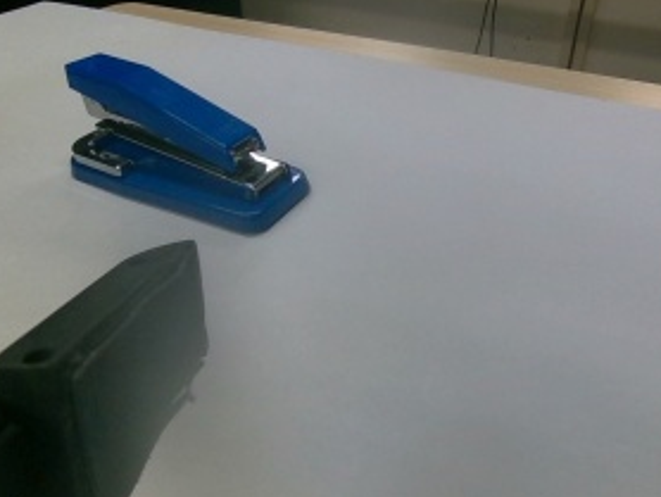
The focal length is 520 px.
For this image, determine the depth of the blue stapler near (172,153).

From the lens, the blue stapler near (172,153) is about 25.9 cm away.

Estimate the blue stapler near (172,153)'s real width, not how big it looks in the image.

Width-wise, the blue stapler near (172,153) comes in at 5.6 cm.

